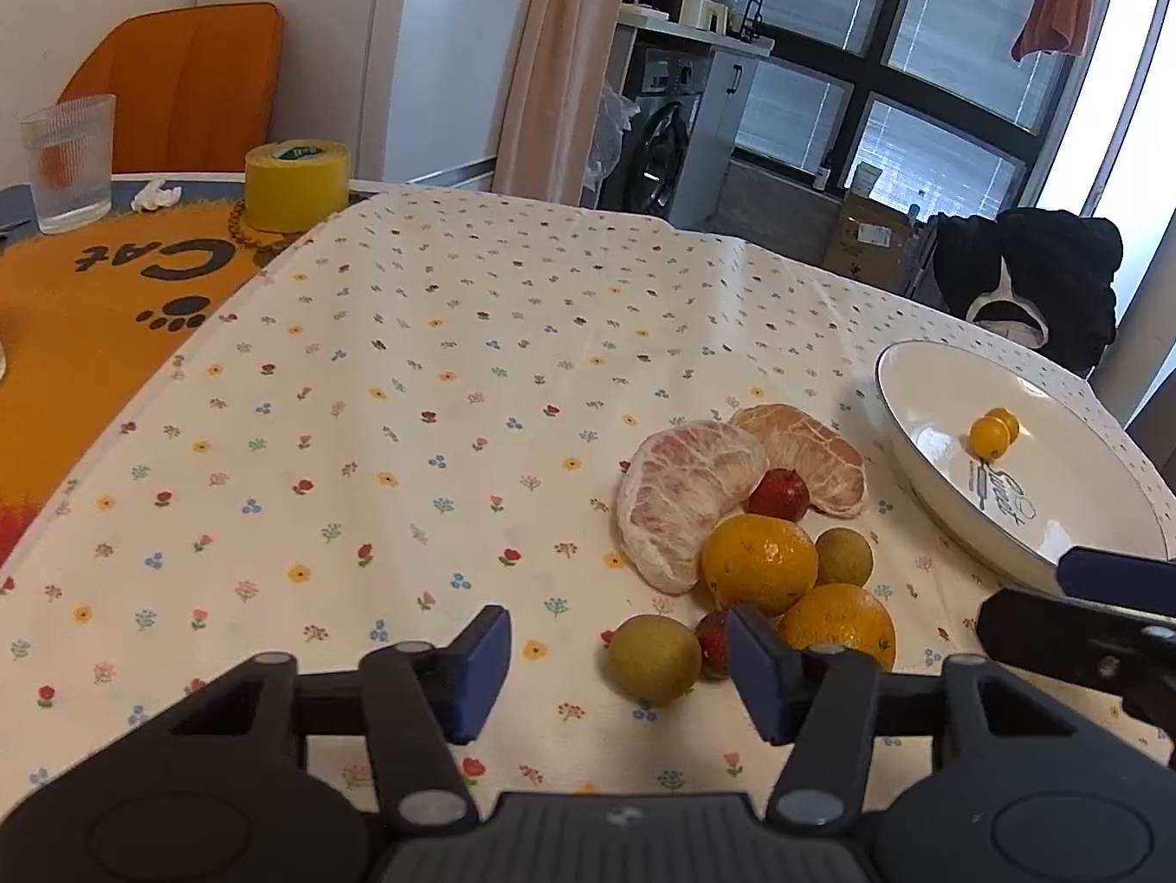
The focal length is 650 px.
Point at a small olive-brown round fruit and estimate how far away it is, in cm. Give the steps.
Pixel: (655, 655)
Endpoints: (609, 646), (699, 672)
Size in the image = sqrt((699 - 609)^2 + (672 - 646)^2) = 94 px
True size: about 2.8 cm
Depth = focal length * true size / size in the image = 650 * 2.8 / 94 = 19.4 cm
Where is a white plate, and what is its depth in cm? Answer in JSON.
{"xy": [1059, 491], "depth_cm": 33.7}
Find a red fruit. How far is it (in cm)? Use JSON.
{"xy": [780, 495], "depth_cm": 25.8}
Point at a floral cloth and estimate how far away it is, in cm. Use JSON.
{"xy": [400, 437], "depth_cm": 24.5}
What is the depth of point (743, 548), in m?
0.208
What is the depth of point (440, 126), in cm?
91.8
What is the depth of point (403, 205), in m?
0.432
